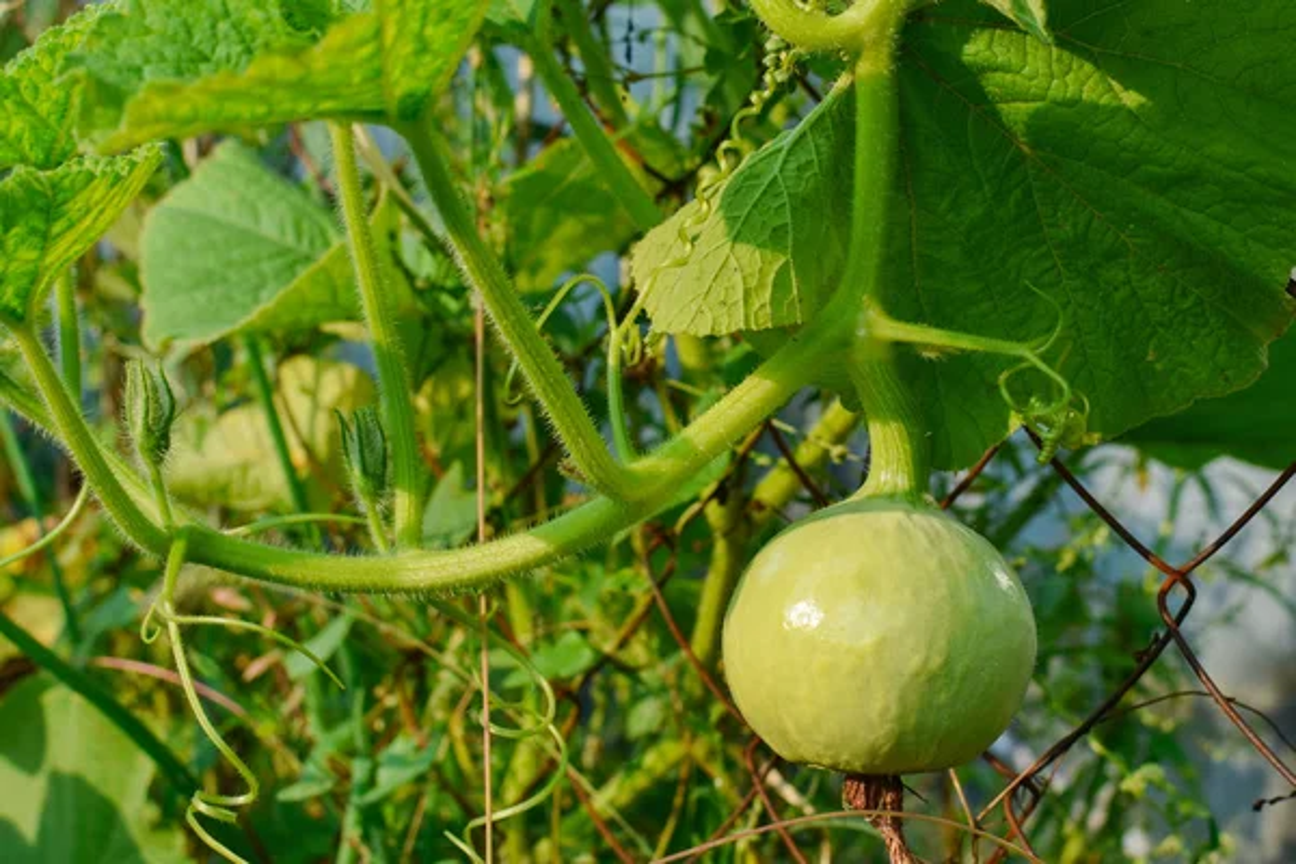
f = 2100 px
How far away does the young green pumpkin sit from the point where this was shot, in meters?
0.549

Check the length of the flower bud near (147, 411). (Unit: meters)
0.030

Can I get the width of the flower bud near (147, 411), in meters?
0.014

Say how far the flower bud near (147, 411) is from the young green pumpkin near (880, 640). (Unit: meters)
0.219

